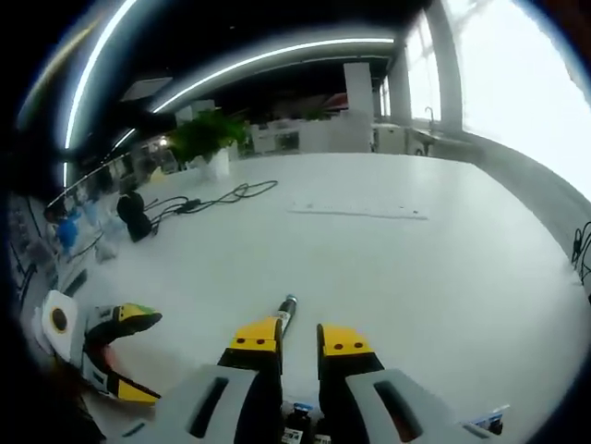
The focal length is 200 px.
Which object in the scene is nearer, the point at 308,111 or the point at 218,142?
the point at 218,142

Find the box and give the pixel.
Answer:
(300, 433)

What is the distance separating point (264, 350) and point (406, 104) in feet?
13.801

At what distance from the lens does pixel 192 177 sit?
0.940 metres

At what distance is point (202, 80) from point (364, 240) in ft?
16.755

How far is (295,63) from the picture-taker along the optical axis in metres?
3.207

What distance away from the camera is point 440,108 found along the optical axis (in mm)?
1556

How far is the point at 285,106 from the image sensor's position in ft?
12.768

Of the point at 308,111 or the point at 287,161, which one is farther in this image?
the point at 308,111

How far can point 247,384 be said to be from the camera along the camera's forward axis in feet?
0.142

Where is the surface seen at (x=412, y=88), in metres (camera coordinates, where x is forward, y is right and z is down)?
(2.409, 1.881, -2.454)

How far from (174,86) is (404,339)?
5452 millimetres

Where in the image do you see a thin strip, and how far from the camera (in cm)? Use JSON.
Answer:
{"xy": [355, 211], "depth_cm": 39.3}

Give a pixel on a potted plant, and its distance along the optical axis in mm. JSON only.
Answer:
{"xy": [208, 139], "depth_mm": 617}

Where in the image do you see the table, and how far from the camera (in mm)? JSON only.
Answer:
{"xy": [388, 268], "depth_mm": 250}

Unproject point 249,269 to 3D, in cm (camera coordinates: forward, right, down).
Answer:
(28.2, -8.4, 6.3)

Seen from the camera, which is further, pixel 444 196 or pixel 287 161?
pixel 287 161

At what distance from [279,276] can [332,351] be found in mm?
197

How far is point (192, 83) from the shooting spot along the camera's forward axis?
3.101 meters

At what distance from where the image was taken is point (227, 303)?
228mm

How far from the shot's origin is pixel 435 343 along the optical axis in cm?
14.4
